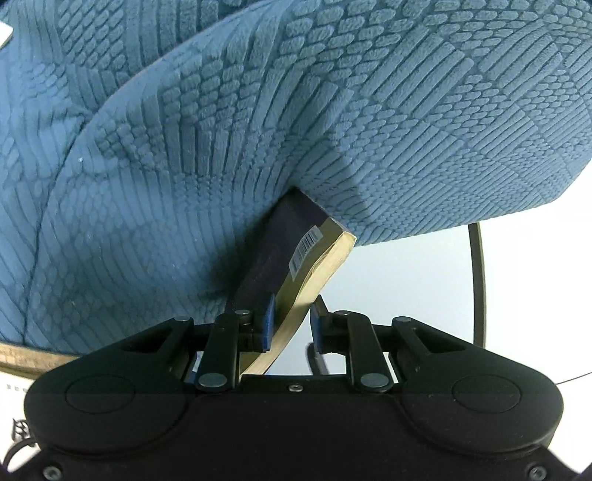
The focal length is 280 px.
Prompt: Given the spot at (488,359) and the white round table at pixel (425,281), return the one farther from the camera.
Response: white round table at pixel (425,281)

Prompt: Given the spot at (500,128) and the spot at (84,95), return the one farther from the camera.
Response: spot at (500,128)

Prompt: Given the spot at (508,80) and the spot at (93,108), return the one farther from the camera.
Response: spot at (93,108)

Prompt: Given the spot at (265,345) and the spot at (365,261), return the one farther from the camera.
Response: spot at (365,261)

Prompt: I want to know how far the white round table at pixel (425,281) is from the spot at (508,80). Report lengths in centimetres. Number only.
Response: 37.6

